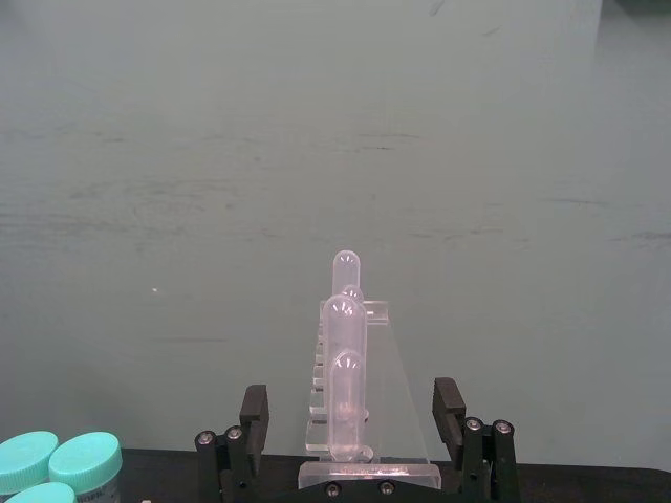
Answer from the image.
Question: Does the spot at (570, 197) fall at a range of less than 80cm from the camera?
Answer: yes

Question: Is the gap between the camera and the spot at (112, 225) smaller than 100cm?
Answer: yes

Question: I want to know how far the spot at (302, 151) is from the camera. Report lengths in centimeters. A rough figure will do.
Answer: The spot at (302, 151) sits about 59cm away.

Question: What's the spatial distance between the spot at (495, 296) and the spot at (302, 151), in centimeters? A rough figure will do.
Answer: Just about 37cm.

Question: distance from camera to the spot at (65, 399), in centimeters? A rough figure will do.
Answer: Maybe 73cm.

Question: Relative to the camera, is the spot at (495, 296) nearer than the spot at (396, 64)?
Answer: no

Question: I want to know how far the spot at (130, 239) is from the camera. Report lengths in centimeters. A rough figure will do.
Answer: Around 64cm.

Question: If you stretched a string from the spot at (112, 225) straight to the spot at (570, 197), how long would it be, in centimeters? A rough figure will do.
Answer: They're about 68cm apart.

